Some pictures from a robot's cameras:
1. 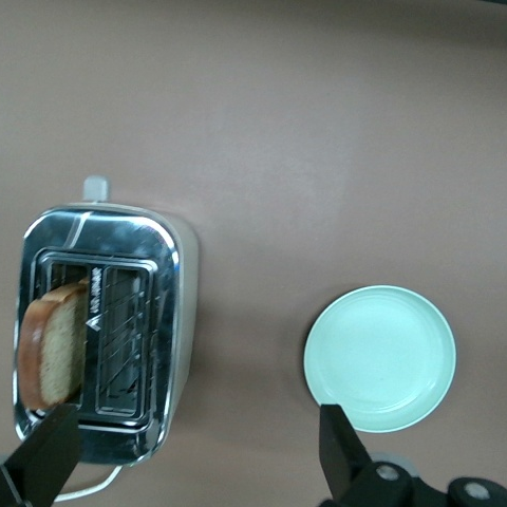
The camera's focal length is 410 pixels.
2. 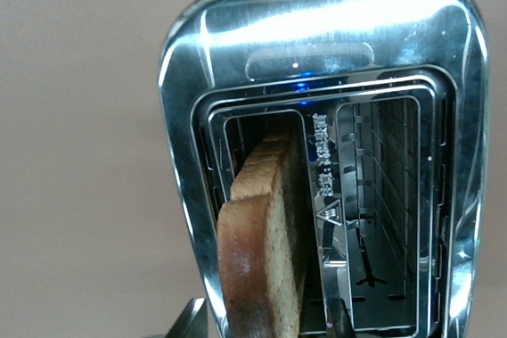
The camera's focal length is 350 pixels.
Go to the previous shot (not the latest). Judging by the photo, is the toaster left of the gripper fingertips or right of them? left
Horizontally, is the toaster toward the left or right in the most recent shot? right
